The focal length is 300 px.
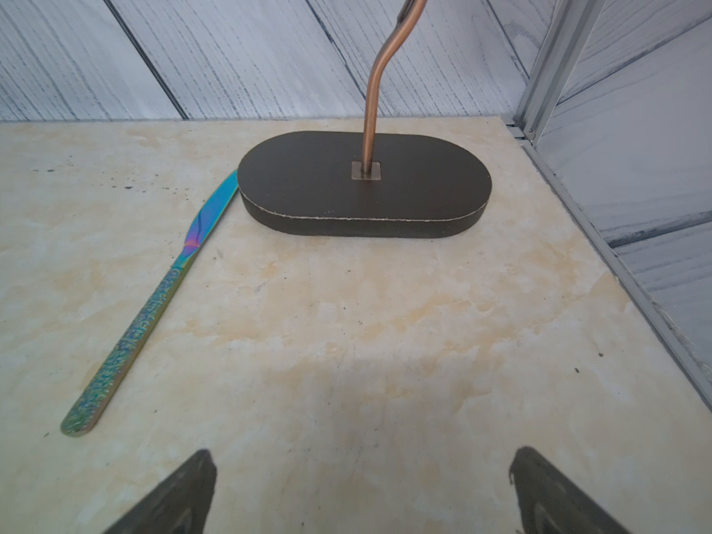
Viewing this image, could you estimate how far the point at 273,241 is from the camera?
232mm

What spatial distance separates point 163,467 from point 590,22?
1.570ft

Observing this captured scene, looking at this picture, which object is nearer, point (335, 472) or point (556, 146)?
point (335, 472)

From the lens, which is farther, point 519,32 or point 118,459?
point 519,32

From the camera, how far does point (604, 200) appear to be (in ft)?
0.96

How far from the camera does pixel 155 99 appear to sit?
0.37m

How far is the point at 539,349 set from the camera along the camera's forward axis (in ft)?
0.60

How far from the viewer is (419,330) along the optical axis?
0.19 metres

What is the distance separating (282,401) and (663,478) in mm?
200

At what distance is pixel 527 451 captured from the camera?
0.08 m

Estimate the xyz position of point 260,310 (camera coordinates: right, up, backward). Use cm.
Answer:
(-6.1, -2.7, -19.5)

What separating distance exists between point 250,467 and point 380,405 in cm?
7.0

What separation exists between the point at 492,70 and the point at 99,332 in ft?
1.47

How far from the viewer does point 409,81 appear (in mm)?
367

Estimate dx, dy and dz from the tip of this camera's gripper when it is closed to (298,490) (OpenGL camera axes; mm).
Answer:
(-31, -42, -44)

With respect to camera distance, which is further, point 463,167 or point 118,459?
point 463,167

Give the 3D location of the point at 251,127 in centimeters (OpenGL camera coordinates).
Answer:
(-11.1, 13.6, -32.9)

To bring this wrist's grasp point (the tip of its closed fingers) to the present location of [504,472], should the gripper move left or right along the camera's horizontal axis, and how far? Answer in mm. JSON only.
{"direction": "right", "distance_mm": 70}

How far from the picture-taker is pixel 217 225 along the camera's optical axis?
0.24 meters

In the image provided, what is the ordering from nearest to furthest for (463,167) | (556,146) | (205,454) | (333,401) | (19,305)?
(205,454) < (333,401) < (19,305) < (463,167) < (556,146)

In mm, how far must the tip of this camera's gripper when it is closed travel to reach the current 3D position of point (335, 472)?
63

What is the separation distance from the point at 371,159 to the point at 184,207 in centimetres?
15.7

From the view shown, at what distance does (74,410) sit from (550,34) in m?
0.51

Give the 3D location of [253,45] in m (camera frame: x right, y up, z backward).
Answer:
(-0.112, 0.226, -0.345)

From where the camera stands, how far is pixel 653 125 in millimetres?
265

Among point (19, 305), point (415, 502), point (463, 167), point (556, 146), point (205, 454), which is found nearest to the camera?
point (205, 454)

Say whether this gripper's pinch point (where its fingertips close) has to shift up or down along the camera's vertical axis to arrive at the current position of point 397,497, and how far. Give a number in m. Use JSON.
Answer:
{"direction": "down", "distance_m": 0.045}
